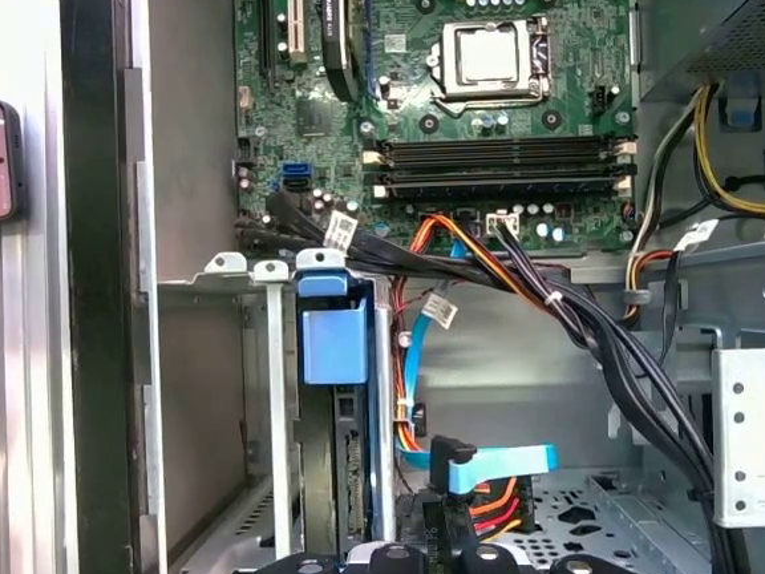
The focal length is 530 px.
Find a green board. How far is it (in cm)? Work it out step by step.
Pixel: (292, 118)
Edge pixels: (238, 114), (631, 114)
Size in pixels = 631 - 238 = 393 px
Real size ~ 24.4 cm
Depth = focal length * real size / size in pixels = 530 * 24.4 / 393 = 32.9 cm
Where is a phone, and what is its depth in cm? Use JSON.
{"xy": [0, 190], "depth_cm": 34.1}
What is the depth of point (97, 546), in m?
0.175
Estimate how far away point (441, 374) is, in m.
0.344
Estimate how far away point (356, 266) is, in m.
0.268
